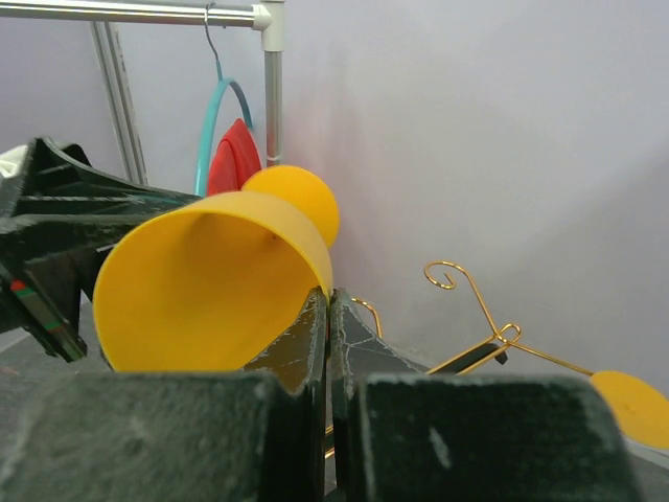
Query: Which sits further from the lens, the spot at pixel (470,150) or the spot at pixel (45,313)?
Result: spot at pixel (470,150)
Query: So how far away from us is the spot at pixel (128,183) in this picture in inches?
Result: 8.1
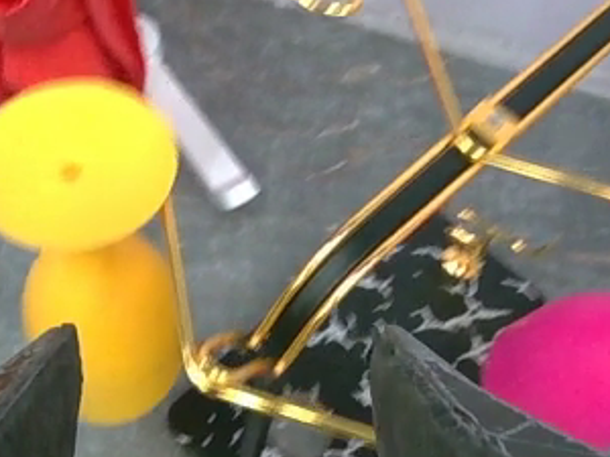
Query: Which sits further from the lens, the spot at pixel (393,390) or the spot at pixel (106,242)?
Result: spot at pixel (106,242)
Query: So how far away from us is the spot at pixel (45,350) in this picture in inches?
Result: 4.9
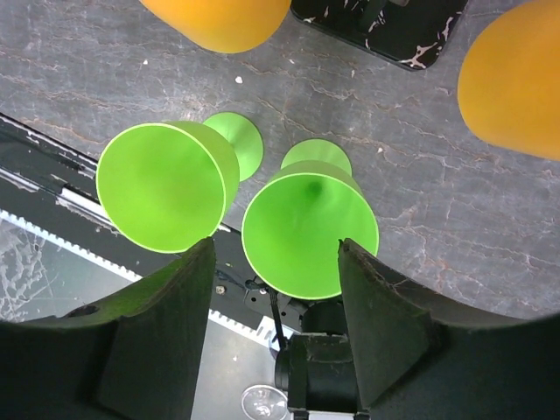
Query: Which sits further from the lens, the spot at pixel (490,80) or the spot at pixel (101,18)?
Result: spot at pixel (101,18)
Query: So how far away from us is the spot at pixel (198,400) in this picture in inches?
Result: 19.2
